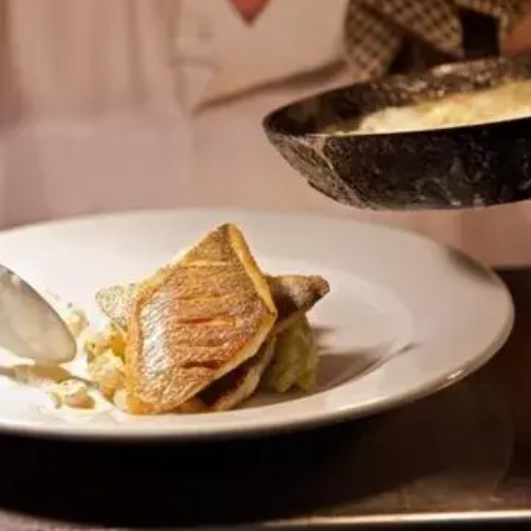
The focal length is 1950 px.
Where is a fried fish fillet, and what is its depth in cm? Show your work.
Pixel: (240, 378)
Edge pixels: (120, 328), (328, 290)
Span in the image = √((328 - 120)² + (328 - 290)²) = 211 px
Actual span ≈ 9.2 cm
Depth = focal length × actual span / span in the image = 1950 × 9.2 / 211 = 85.0 cm
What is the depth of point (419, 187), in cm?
87.0
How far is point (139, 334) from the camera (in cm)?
82.5
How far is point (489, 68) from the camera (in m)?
1.01
